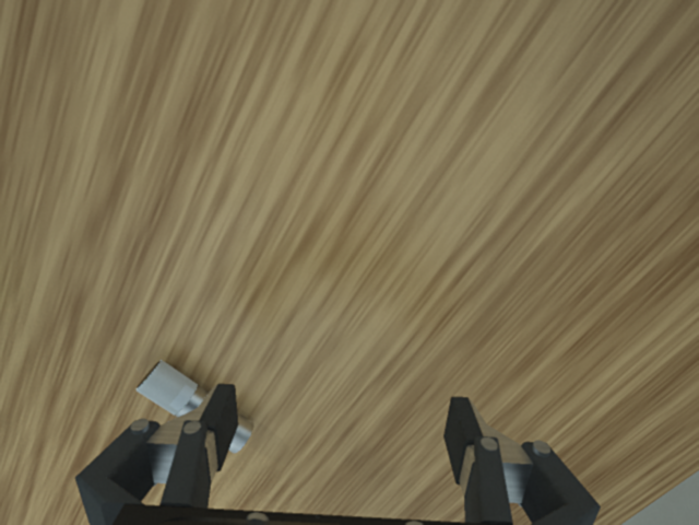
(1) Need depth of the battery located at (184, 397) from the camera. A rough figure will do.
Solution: That's 15 cm.
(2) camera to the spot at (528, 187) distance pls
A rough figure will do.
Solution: Looks like 13 cm.
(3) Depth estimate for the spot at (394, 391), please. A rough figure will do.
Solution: It's about 16 cm away.
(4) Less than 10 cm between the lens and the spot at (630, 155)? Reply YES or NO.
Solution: NO
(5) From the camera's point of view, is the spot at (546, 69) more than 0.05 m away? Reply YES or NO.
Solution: YES
